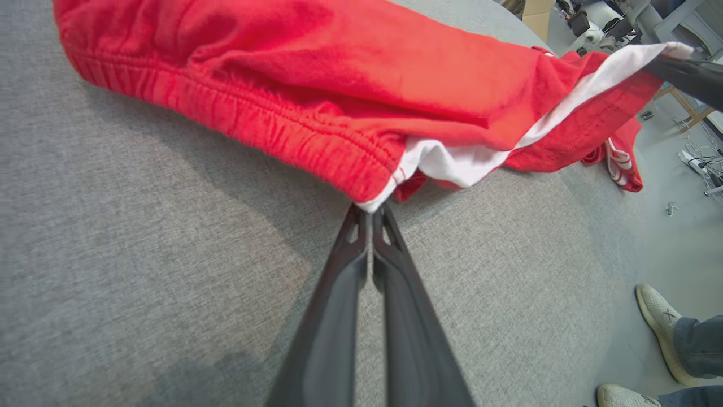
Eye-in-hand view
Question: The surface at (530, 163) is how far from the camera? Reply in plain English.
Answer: The surface at (530, 163) sits 21.1 cm from the camera.

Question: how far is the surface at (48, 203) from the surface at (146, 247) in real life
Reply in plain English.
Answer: The direct distance between the surface at (146, 247) and the surface at (48, 203) works out to 3.8 cm.

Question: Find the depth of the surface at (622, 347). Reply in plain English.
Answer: Measured from the camera, the surface at (622, 347) is 66.2 cm away.

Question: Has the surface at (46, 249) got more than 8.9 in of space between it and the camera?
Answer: No.

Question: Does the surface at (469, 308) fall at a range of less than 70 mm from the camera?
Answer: No.

